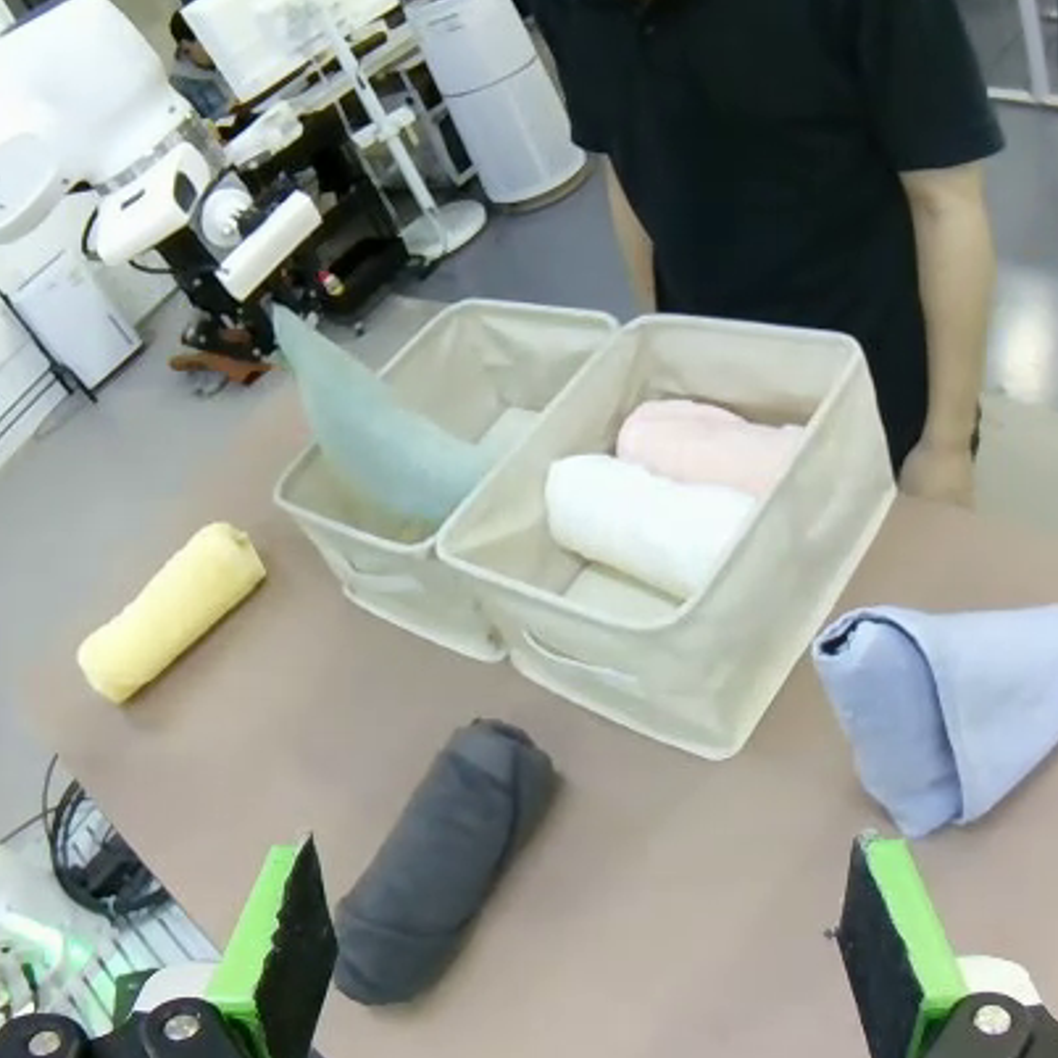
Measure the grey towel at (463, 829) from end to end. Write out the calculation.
Real span ≈ 21.2 cm
Edges: (350, 998), (527, 736)
Apparent span = sqrt((527 - 350)^2 + (998 - 736)^2) = 316 px
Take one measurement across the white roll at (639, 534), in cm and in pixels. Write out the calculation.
Real span ≈ 7.5 cm
Edges: (629, 574), (656, 475)
Apparent span = sqrt((656 - 629)^2 + (574 - 475)^2) = 103 px
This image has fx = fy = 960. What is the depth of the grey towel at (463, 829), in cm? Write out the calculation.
Distance = focal length * real span / apparent span = 960 * 21.2 / 316 = 64.4 cm
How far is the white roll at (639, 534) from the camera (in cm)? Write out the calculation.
Distance = focal length * real span / apparent span = 960 * 7.5 / 103 = 69.9 cm
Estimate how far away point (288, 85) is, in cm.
295.9
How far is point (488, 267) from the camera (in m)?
3.14
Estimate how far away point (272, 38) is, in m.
2.60
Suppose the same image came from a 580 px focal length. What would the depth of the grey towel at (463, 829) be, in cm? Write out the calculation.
Distance = focal length * real span / apparent span = 580 * 21.2 / 316 = 38.9 cm
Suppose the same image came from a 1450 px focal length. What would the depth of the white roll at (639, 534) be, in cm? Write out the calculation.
Distance = focal length * real span / apparent span = 1450 * 7.5 / 103 = 105.6 cm
